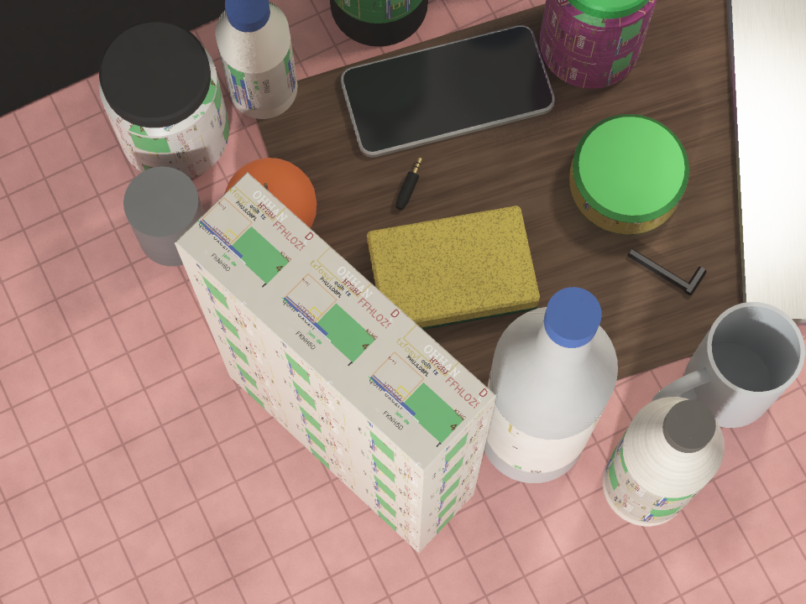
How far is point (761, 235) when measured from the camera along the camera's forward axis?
1219mm

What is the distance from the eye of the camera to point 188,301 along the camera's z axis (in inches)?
47.98

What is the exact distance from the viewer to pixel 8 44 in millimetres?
1792

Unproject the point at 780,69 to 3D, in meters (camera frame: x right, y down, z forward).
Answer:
(0.285, -0.176, 1.257)

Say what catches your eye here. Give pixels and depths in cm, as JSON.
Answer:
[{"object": "mug", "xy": [746, 360], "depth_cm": 120.0}, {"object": "plug", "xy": [408, 186], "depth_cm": 123.3}]

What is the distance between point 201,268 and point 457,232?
0.333m

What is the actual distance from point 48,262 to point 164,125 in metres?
0.157

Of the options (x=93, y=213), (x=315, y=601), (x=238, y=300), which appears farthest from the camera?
(x=93, y=213)

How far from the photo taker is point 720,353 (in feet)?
3.942

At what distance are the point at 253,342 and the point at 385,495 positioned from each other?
0.492 ft

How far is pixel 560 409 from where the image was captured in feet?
3.237

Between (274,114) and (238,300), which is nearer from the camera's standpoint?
(238,300)

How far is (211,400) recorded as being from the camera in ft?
3.928

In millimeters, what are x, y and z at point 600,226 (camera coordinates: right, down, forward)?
(146, -55, 1227)

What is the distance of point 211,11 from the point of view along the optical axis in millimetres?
1941

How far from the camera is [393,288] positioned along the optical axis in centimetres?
119.4

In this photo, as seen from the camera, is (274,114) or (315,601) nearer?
(315,601)

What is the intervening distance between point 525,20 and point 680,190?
0.620ft
